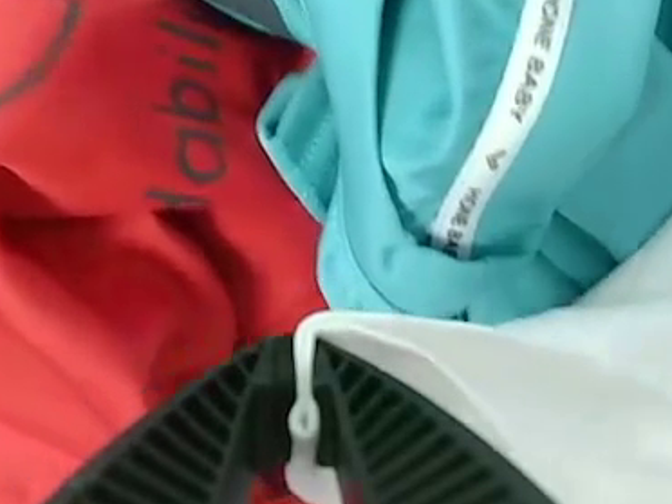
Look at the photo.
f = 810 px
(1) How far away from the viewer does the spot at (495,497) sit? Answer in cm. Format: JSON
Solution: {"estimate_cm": 9.4}
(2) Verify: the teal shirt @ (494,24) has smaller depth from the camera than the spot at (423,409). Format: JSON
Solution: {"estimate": false}
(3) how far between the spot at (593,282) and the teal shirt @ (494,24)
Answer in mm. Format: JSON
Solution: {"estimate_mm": 88}
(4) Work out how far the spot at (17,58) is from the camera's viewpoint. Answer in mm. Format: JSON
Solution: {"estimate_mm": 168}
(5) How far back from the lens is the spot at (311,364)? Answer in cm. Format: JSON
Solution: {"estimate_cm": 12.9}
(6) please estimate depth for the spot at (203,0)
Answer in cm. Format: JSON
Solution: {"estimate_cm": 19.9}
